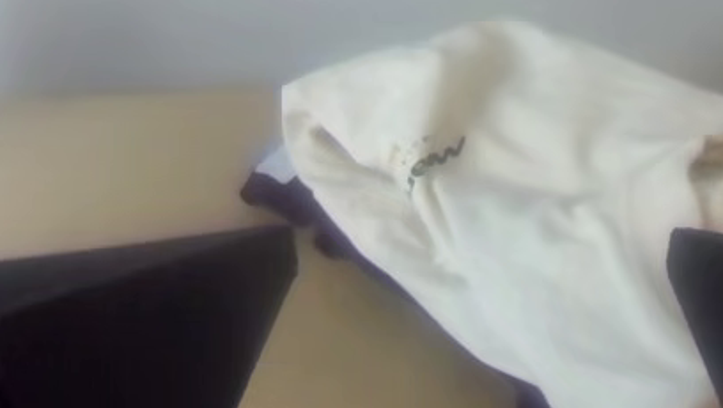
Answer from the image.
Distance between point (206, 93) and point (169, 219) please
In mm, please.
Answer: 226
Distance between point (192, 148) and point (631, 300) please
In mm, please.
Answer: 374
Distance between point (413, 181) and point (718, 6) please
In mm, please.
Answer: 629
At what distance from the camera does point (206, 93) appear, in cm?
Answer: 57.7
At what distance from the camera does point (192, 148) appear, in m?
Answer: 0.474
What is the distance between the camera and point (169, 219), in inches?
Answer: 15.1
